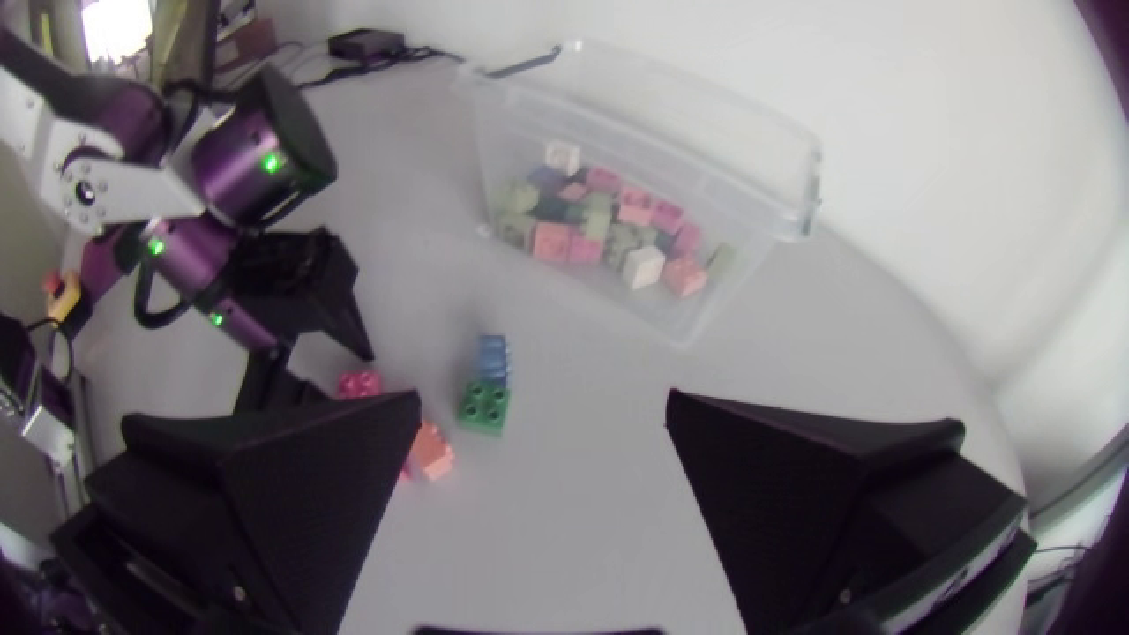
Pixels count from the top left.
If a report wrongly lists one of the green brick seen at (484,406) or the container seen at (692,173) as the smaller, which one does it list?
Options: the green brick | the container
the container
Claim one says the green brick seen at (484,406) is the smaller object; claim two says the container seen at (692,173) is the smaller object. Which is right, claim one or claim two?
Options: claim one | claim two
claim one
